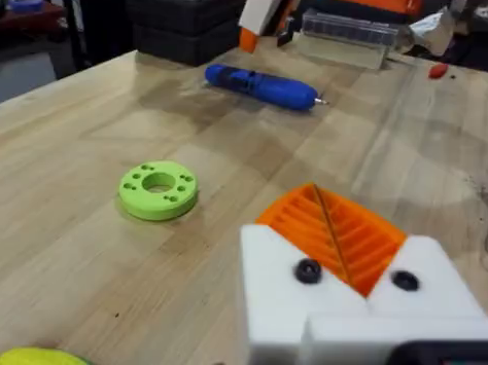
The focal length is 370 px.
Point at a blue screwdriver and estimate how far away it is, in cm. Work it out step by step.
Pixel: (282, 92)
Edges: (205, 72), (325, 102)
Size in pixels = sqrt((325 - 205)**2 + (102 - 72)**2) = 124 px
Actual size ~ 22.2 cm
Distance from the camera = focal length * actual size / size in pixels = 370 * 22.2 / 124 = 66.2 cm
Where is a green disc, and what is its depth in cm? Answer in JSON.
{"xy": [159, 186], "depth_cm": 45.3}
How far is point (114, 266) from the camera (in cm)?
35.8
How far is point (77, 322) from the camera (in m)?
0.311
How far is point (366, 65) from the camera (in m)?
0.806
